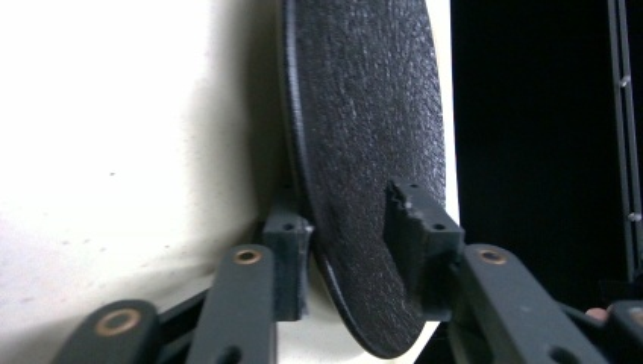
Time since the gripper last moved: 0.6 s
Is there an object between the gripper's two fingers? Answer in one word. Yes
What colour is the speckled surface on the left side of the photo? White or off-white
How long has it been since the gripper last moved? It has been 0.6 s since the gripper last moved.
am i right that the spot at (351, 261) is further from camera than the spot at (367, 111)
Write 1 for yes and 0 for no. 0
camera to the spot at (237, 264) distance pls
[centimeters] 6
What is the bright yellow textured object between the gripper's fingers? The textured object between the fingers is black, not bright yellow.
